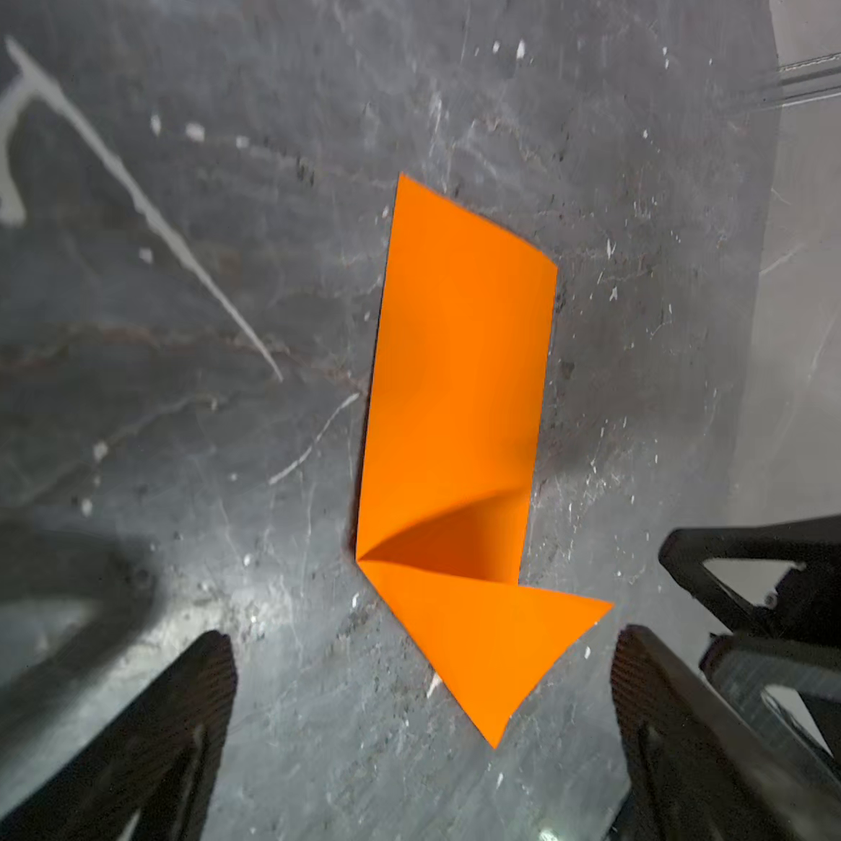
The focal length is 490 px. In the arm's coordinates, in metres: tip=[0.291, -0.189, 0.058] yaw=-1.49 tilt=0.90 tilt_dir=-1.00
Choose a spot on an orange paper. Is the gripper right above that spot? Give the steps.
Orange paper: at (472, 283)
Going straight down, the gripper lands at: (287, 587)
Offset right in the picture ≈ 0.073 m
Offset up in the picture ≈ 0.077 m
Picture right, in the arm's axes = (cos(yaw), sin(yaw)) = (cos(-1.49), sin(-1.49)) = (0.081, -0.997)
Picture up, in the arm's axes = (-sin(yaw), cos(yaw)) = (0.997, 0.081)
Move = offset right × picture right + offset up × picture up = 0.073 × (0.081, -0.997) + 0.077 × (0.997, 0.081) = (0.083, -0.067) m
Goal = tip + move = (0.291, -0.189) + (0.083, -0.067) = (0.374, -0.256) m
Length of the move = √(0.083² + (-0.067)²) = 0.107 m
Lined up (within 0.02 m)? 0.107 ≥ 0.02, so no
